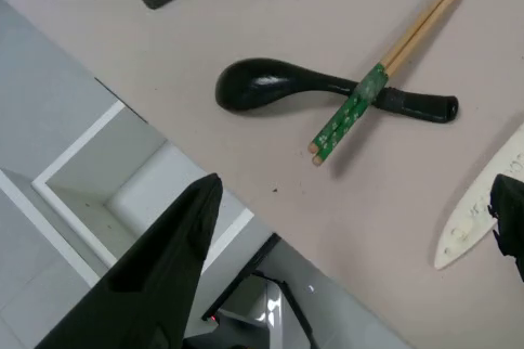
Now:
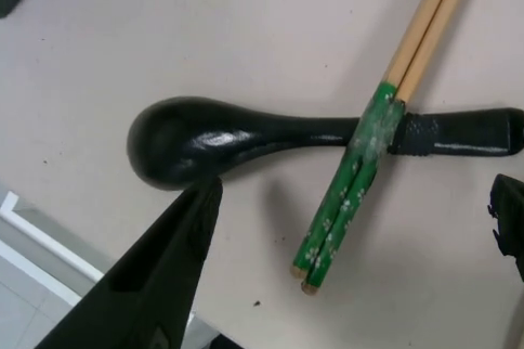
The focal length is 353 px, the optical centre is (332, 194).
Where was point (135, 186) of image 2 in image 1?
[213, 110]
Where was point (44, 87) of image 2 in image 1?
[164, 49]
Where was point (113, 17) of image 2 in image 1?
[218, 19]
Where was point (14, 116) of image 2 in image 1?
[140, 62]
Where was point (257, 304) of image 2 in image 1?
[275, 190]
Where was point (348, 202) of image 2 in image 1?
[348, 117]
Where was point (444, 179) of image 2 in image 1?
[405, 131]
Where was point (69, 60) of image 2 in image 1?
[185, 37]
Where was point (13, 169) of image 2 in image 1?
[129, 91]
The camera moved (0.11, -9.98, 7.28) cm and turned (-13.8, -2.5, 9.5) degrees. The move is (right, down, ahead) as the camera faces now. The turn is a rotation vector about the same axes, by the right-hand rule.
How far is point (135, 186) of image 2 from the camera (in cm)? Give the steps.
Match in image 1: (213, 110)
Lens distortion: small
Corrected for the turn = (213, 110) rotated by (13.8, 2.5, -9.5) degrees = (200, 37)
Shift in y = 37 - 186 = -149 px
Pixels from centre = 37 - 194 = -157 px
Depth = (focal length · move down - pixels from centre · move ahead) / shift = (353 · (-9.98) - (-157) · 7.28) / (-149) = (-3522.94 - (-1142.96)) / (-149) = -2379.98 / (-149) = 16.0 cm
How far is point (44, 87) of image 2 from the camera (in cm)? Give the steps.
Match in image 1: (164, 49)
Lens distortion: small
Corrected for the turn = (164, 49) rotated by (13.8, 2.5, -9.5) degrees = (131, -24)
Shift in y = -24 - 87 = -111 px
Pixels from centre = -24 - 194 = -218 px
Depth = (focal length · move down - pixels from centre · move ahead) / shift = (353 · (-9.98) - (-218) · 7.28) / (-111) = (-3522.94 - (-1587.04)) / (-111) = -1935.9 / (-111) = 17.4 cm
